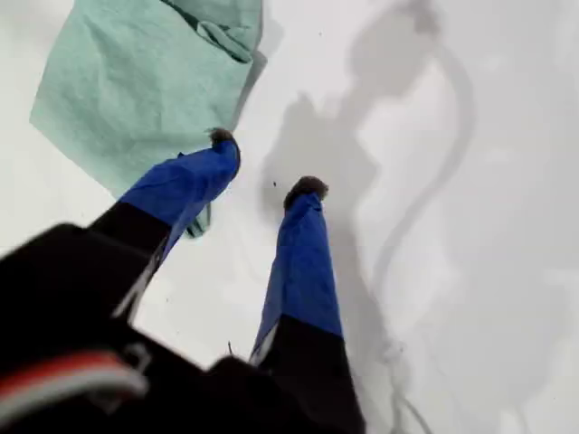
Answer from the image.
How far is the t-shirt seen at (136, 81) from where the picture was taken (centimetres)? Close to 33.2 cm.
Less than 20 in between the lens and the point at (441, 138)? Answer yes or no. yes
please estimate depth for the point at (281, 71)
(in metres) I'd estimate 0.312 m.
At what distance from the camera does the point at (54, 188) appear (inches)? It's about 15.5 in away.
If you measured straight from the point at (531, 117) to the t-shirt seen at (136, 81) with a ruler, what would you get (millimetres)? Close to 269 mm.
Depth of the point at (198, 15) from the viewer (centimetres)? It's about 30.0 cm away.
